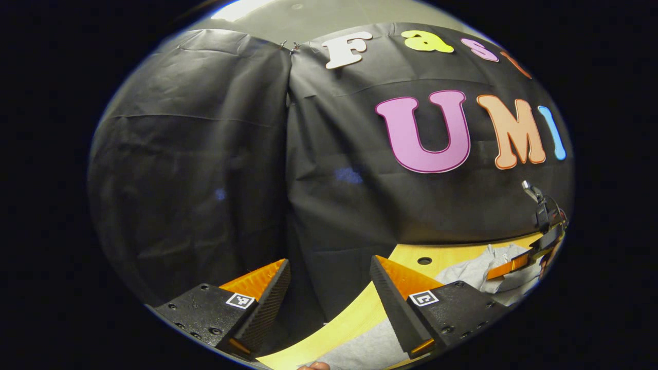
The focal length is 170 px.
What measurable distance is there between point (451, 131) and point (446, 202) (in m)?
0.278

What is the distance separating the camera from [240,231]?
413mm

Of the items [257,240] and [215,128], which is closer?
[215,128]

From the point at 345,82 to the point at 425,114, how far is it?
36.9 cm

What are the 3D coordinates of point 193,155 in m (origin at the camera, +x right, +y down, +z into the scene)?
(-0.345, -0.093, 0.307)

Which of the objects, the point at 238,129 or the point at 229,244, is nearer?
the point at 229,244

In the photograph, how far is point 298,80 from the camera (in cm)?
63.1

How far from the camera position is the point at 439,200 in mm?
484

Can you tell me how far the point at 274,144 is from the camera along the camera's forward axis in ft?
1.889

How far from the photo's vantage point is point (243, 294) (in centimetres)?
7.2

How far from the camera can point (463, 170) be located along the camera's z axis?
41.3 cm

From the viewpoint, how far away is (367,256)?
0.615 m

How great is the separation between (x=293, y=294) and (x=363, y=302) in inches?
15.92

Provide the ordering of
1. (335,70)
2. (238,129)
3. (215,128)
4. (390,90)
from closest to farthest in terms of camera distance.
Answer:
(215,128) < (238,129) < (390,90) < (335,70)

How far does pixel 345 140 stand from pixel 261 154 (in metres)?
0.319

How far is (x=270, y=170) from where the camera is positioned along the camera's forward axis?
0.557m

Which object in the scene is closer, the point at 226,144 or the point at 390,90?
the point at 226,144

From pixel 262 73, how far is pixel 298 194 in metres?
0.620

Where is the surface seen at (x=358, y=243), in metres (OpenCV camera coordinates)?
(0.120, 0.257, 0.628)

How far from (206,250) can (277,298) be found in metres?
0.356

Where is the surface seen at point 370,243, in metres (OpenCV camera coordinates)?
(0.170, 0.257, 0.619)

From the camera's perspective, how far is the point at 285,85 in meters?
0.615

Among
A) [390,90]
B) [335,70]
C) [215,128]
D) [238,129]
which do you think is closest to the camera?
[215,128]
